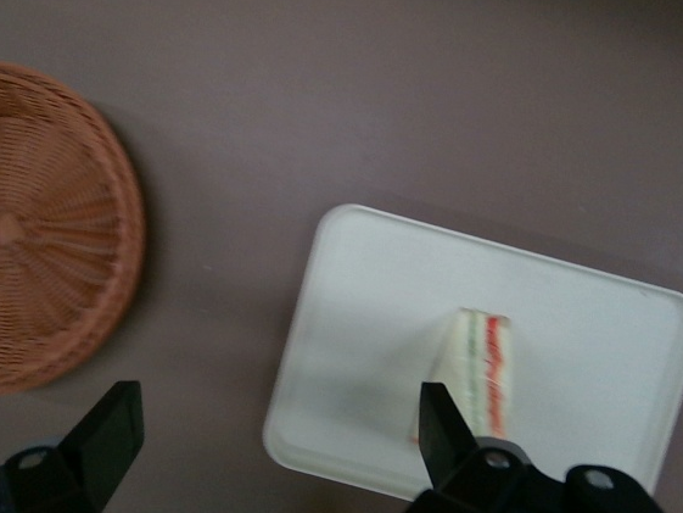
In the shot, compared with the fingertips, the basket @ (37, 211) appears higher.
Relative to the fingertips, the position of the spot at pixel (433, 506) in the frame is lower.
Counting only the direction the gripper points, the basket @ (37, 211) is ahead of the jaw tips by 295 mm.
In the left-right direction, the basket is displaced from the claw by 256 mm left.
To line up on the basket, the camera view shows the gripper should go up.
